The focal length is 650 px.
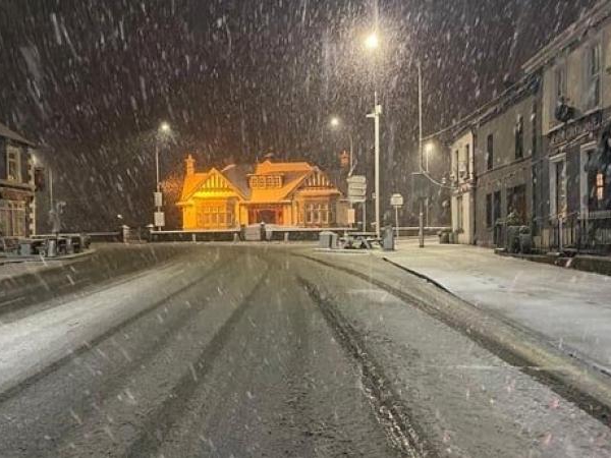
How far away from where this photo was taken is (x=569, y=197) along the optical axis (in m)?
21.7

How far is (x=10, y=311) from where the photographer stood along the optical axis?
11.5 meters

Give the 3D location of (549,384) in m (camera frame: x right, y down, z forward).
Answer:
(2.32, 1.48, 6.30)

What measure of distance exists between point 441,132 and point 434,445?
1610 inches

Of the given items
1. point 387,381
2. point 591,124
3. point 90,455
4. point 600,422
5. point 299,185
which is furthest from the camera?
point 299,185

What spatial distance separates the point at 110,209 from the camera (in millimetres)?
68021

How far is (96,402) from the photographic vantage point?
221 inches

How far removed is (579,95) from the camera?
67.2 ft

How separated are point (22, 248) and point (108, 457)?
28.0 metres

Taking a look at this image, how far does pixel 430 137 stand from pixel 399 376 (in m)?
49.2

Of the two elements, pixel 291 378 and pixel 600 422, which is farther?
pixel 291 378

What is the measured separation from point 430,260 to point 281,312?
44.6 feet

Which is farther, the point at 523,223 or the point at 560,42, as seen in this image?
the point at 523,223

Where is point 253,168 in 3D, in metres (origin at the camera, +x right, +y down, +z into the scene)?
(-5.75, -6.63, 71.54)

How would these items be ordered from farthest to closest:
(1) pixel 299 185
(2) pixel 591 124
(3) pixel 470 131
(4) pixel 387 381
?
(1) pixel 299 185 → (3) pixel 470 131 → (2) pixel 591 124 → (4) pixel 387 381

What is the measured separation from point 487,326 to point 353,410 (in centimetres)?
479

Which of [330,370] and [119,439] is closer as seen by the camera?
[119,439]

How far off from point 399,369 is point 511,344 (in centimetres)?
217

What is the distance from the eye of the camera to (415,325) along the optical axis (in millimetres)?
9610

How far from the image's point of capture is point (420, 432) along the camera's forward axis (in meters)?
4.81

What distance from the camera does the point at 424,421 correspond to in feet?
16.6

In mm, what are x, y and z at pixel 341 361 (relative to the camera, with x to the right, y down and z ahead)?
(391, 1440, 7113)

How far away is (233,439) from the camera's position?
15.3ft
